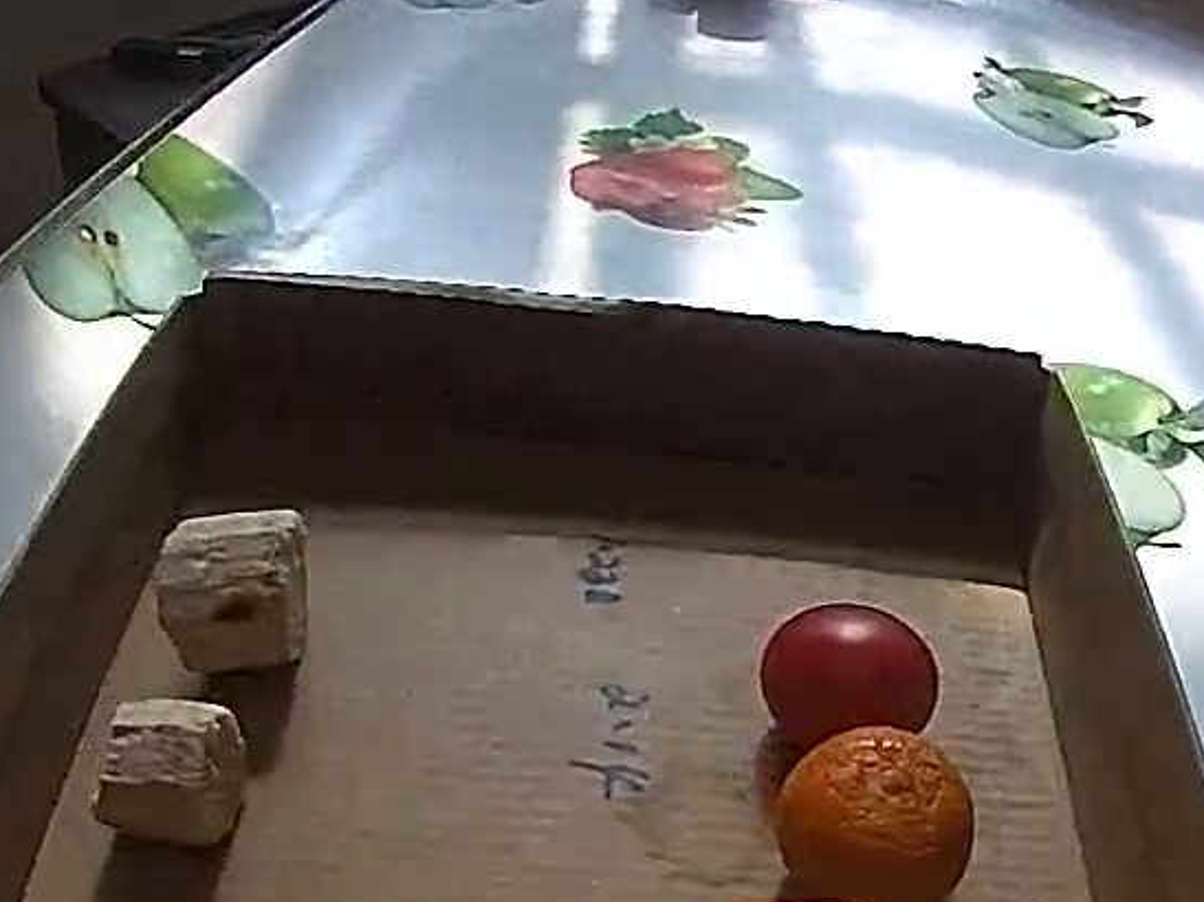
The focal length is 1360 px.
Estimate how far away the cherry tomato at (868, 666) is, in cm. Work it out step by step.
Actual span ≈ 3.1 cm
Edges: (759, 684), (931, 656)
Apparent span = √((931 - 759)² + (684 - 656)²) = 174 px
Depth = focal length · actual span / apparent span = 1360 · 3.1 / 174 = 24.2 cm
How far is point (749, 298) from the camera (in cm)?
37.5
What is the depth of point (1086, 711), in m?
0.26
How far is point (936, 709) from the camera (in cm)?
27.0
